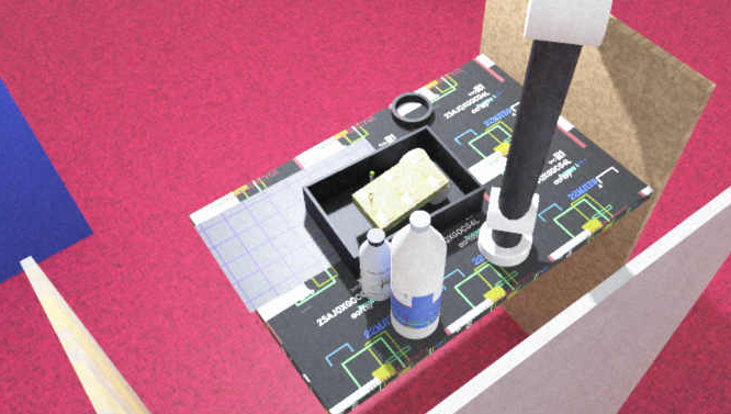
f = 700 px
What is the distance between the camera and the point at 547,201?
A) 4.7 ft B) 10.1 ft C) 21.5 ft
A

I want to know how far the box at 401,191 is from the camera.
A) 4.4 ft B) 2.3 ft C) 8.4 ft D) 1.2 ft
A

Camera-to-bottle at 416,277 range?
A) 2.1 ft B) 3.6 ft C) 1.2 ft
B

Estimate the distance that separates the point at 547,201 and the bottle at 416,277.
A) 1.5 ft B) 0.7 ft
A

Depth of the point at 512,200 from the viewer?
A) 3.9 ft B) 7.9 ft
A

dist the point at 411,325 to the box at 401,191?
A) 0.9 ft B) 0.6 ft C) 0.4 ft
A

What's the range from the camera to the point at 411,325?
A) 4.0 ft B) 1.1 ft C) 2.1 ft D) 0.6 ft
A

